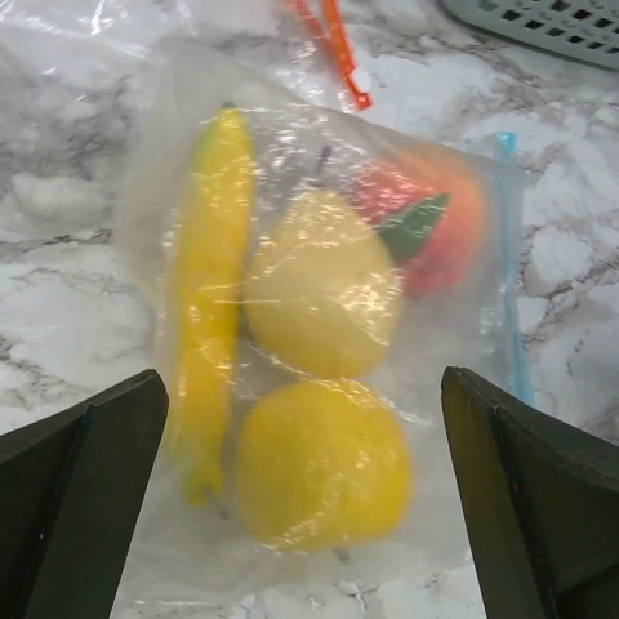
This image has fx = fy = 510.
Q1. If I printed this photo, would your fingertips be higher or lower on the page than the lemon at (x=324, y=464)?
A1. higher

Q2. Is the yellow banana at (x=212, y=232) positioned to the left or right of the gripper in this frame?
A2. left

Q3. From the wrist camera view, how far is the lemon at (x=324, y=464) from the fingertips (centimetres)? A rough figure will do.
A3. 5 cm

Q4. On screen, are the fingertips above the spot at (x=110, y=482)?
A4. yes

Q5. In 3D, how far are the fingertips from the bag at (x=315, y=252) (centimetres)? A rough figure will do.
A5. 8 cm

